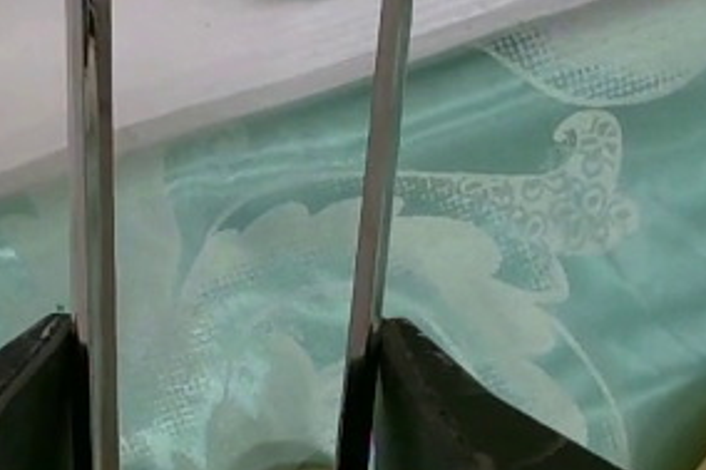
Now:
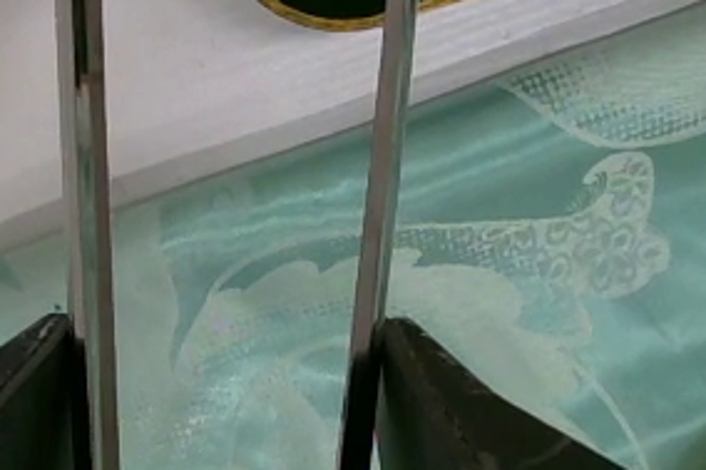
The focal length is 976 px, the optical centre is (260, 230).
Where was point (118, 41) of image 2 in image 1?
out of view
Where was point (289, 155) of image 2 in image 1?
[284, 106]
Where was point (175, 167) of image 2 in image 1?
[181, 117]
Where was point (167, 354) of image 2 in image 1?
[170, 290]
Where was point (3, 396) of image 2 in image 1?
on the gripper
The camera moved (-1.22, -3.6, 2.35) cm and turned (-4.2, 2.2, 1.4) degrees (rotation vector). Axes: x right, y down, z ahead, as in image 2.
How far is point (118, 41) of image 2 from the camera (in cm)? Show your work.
In image 1: out of view, so can't triangulate
Depth by eye ≈ 24.0 cm
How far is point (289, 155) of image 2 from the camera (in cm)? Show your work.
In image 1: (284, 106)
Lens distortion: small
With the camera's turn undone = (284, 106) rotated by (4.2, -2.2, -1.4) degrees = (243, 32)
Disparity in y = 32 - 155 = -123 px
Pixels from centre = 32 - 230 = -198 px
Depth = (focal length · move down - pixels from centre · move ahead) / disparity = (976 · (-3.6) - (-198) · 2.35) / (-123) = (-3513.6 - (-465.3)) / (-123) = -3048.3 / (-123) = 24.8 cm
